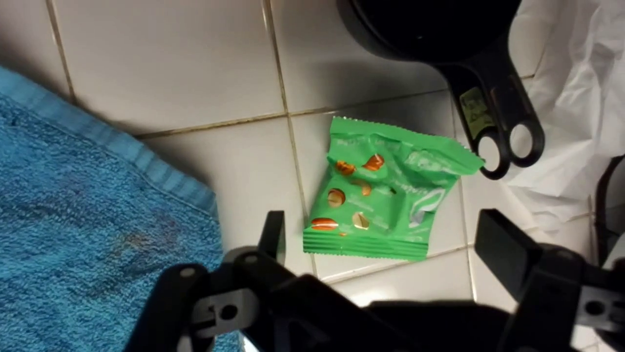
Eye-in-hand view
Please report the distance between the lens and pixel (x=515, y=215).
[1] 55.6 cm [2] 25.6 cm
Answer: 2
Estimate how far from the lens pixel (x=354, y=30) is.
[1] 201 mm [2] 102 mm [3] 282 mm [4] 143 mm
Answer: 1
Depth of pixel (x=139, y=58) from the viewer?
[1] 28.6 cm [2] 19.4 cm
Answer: 2
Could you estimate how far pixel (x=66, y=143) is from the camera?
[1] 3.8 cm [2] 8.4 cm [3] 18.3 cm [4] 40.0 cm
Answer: 3
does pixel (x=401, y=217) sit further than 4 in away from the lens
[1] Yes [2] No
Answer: 1
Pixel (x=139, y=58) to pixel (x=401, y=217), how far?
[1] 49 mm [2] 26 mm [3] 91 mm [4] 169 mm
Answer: 4
